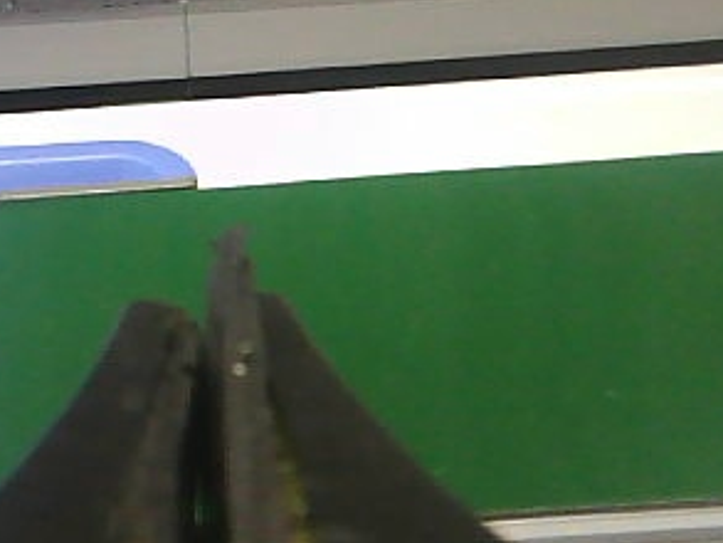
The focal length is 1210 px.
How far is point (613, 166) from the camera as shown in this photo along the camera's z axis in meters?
0.446

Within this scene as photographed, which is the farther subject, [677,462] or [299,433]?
[677,462]

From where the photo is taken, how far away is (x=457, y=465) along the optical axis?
0.342 m

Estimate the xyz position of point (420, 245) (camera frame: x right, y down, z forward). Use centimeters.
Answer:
(1.9, -0.9, 41.1)

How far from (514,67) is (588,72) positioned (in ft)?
0.128

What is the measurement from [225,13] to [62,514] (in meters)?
0.521

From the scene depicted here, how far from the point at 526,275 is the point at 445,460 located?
8.2cm

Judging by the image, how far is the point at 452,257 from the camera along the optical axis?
0.406 meters

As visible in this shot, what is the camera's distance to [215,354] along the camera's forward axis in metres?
0.101

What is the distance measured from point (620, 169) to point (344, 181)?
9.7 cm

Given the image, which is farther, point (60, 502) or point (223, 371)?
point (223, 371)

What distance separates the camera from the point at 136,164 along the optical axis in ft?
1.666

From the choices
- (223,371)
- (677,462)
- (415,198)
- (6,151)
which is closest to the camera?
(223,371)

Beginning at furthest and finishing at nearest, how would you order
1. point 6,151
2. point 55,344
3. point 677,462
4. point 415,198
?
point 6,151
point 415,198
point 55,344
point 677,462

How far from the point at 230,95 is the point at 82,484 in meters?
0.546

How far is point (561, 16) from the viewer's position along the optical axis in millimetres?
600

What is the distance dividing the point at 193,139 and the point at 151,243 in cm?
17.9

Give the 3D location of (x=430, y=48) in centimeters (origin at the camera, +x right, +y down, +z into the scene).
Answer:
(3.5, -11.0, 60.3)

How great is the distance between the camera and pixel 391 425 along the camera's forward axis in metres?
0.352

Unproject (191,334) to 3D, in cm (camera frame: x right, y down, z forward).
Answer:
(-1.4, 0.5, 10.4)

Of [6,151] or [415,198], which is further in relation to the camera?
[6,151]

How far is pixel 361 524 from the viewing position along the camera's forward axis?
76 mm

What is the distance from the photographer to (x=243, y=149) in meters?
0.574
